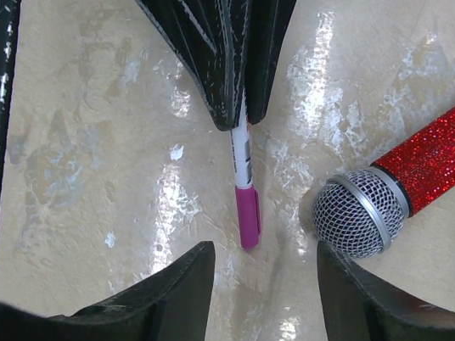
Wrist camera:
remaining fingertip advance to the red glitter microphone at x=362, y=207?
That'd be 2.7 centimeters.
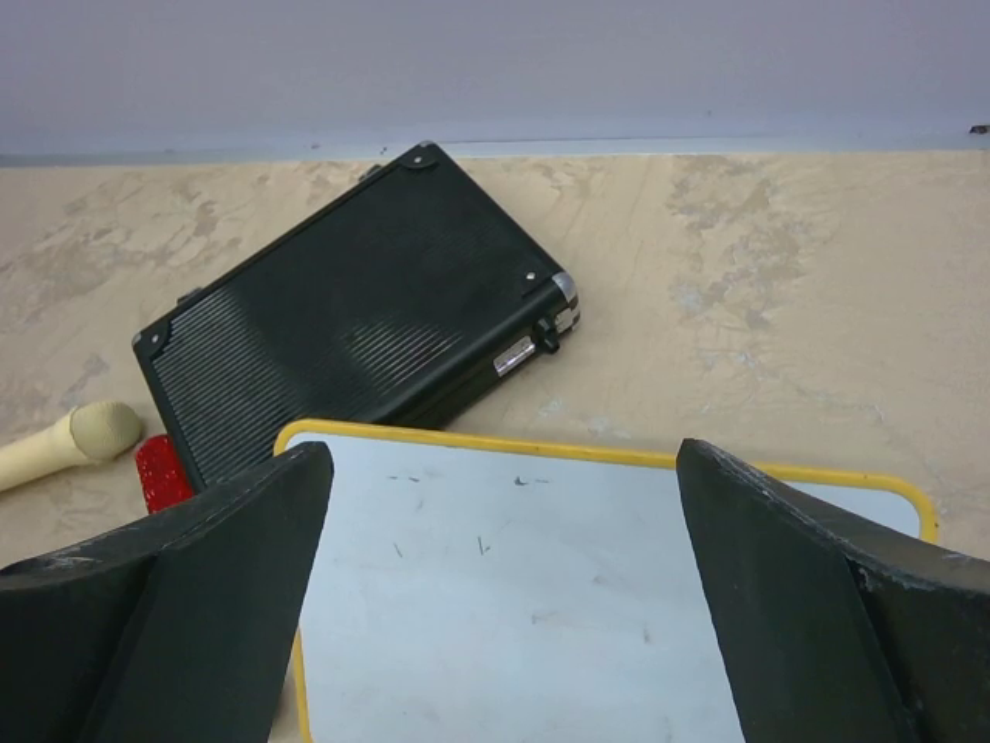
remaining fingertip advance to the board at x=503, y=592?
That'd be 2.8 centimeters.
